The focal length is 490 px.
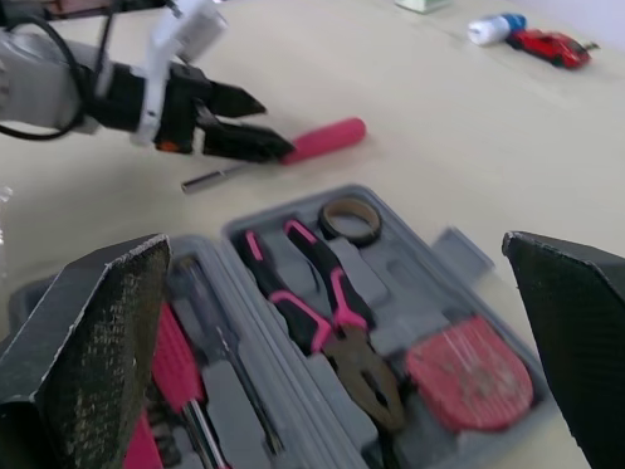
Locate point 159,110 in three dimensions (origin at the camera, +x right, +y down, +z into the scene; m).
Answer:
(-0.110, -0.089, 0.343)

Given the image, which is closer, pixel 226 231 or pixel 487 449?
pixel 487 449

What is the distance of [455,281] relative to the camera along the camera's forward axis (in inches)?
12.09

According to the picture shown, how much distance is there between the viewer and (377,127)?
18.46 inches

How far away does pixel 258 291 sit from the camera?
29.2 cm

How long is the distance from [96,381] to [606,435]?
7.3 cm

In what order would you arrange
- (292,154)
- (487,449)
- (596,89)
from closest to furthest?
(487,449) < (292,154) < (596,89)

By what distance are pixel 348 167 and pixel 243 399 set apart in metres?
0.228

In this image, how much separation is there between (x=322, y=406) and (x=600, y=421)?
18.0 cm

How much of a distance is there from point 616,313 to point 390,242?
0.881 ft

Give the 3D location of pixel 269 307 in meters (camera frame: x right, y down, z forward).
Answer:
(-0.025, 0.042, 0.284)

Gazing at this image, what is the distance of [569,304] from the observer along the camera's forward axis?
8.1 cm

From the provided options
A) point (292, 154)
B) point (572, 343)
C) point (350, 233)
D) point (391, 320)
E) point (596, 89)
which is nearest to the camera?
point (572, 343)

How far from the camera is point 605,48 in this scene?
2.191 ft

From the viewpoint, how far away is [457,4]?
770 mm

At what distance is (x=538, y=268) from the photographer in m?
0.090

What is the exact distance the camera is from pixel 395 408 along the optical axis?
247 millimetres

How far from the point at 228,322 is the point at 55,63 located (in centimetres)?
20.4

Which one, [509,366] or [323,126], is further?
[323,126]

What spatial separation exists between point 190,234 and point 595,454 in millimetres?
300

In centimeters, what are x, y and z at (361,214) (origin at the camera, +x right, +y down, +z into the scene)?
(3.5, -1.4, 35.7)

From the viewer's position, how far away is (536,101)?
21.15 inches

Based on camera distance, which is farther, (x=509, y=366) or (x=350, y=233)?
(x=350, y=233)
